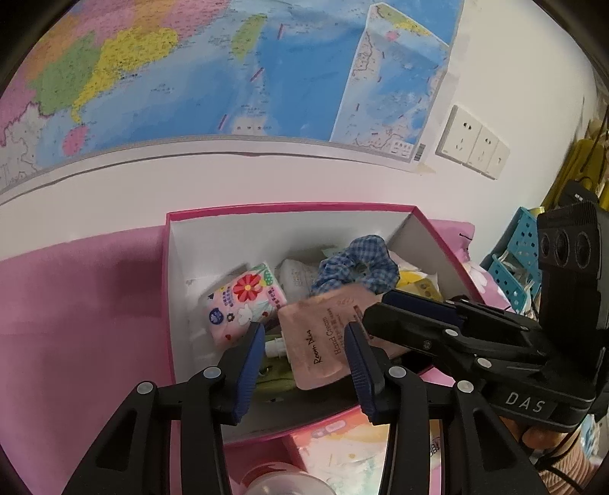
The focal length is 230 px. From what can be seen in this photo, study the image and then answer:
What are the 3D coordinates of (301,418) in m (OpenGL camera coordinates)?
(-0.004, -0.128, -0.170)

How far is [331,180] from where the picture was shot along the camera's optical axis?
27.4 cm

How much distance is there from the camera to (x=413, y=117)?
0.229m

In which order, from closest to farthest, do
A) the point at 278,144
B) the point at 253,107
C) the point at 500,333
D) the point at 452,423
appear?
the point at 452,423, the point at 500,333, the point at 253,107, the point at 278,144

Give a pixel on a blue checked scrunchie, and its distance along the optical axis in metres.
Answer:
(357, 266), 0.218 metres

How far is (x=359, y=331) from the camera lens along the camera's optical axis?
108mm

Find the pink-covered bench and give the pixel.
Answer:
(76, 324)

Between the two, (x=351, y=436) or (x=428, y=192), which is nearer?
(x=351, y=436)

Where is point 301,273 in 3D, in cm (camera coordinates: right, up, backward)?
(-0.4, -0.7, -24.9)

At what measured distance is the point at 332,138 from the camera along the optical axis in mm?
229

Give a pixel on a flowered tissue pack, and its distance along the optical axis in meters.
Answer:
(243, 304), 0.194 meters

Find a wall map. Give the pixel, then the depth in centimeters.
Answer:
[228, 76], 14.6 centimeters

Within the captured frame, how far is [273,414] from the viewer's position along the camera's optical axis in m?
0.170

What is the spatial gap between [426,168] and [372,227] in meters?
0.147

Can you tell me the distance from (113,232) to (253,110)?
209 mm

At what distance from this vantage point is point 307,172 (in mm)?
255

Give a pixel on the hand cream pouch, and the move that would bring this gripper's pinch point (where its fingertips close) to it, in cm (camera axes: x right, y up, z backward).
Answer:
(319, 342), offset (0.9, -1.1, -0.6)

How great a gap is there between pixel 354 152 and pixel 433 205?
0.212 m

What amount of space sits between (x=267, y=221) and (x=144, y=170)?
0.467 feet

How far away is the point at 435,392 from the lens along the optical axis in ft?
0.220

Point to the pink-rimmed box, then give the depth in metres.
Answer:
[289, 207], 0.214 metres

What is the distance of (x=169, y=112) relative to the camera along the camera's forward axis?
0.490 ft

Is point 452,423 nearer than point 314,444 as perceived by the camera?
Yes
